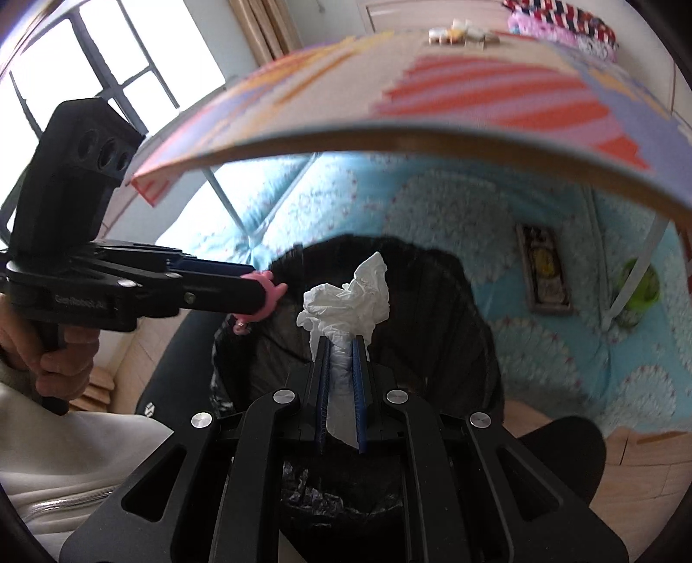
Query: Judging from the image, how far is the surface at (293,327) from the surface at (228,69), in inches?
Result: 73.0 inches.
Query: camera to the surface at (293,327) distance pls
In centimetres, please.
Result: 27.3 centimetres.
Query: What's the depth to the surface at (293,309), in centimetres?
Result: 26.5 centimetres.
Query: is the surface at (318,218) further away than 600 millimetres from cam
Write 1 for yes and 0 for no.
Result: 0
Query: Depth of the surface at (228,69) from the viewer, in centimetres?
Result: 119.5 centimetres.
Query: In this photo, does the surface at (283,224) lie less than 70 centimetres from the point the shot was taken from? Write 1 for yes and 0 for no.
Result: 1
